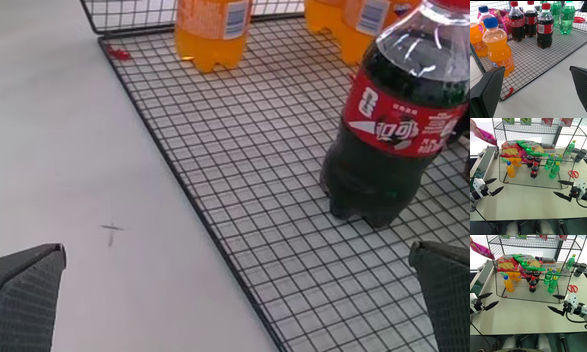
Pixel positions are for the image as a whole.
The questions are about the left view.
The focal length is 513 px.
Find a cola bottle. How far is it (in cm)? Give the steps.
Position in the image: (400, 109)
Endpoints: (360, 67), (461, 113)
Size in pixels = √((461 - 360)² + (113 - 67)²) = 111 px
True size ≈ 6.1 cm
Depth = focal length × true size / size in pixels = 513 × 6.1 / 111 = 28.2 cm
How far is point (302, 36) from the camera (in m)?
0.51
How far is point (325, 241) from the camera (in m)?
0.33
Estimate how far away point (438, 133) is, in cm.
28.6
